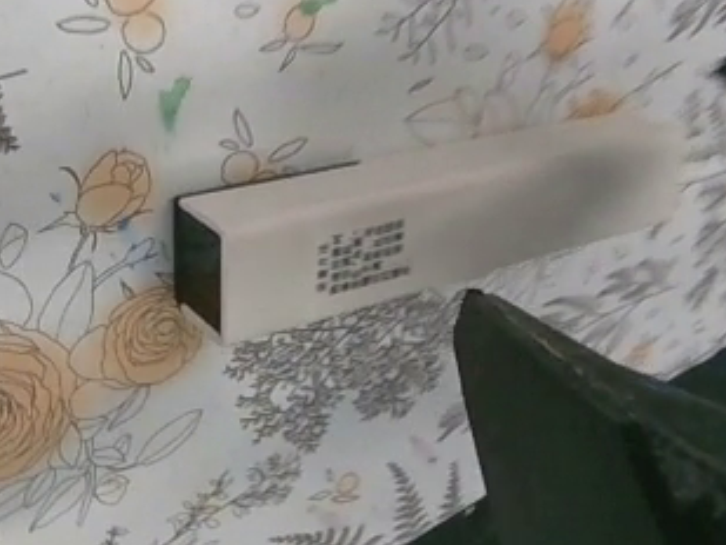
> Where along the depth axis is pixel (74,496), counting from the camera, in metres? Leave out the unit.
0.222
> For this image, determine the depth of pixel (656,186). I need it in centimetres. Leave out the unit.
27.5
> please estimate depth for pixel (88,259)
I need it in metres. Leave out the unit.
0.199
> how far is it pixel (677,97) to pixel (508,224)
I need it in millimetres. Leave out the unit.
101
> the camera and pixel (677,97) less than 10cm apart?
No.
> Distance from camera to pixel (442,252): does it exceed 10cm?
Yes.
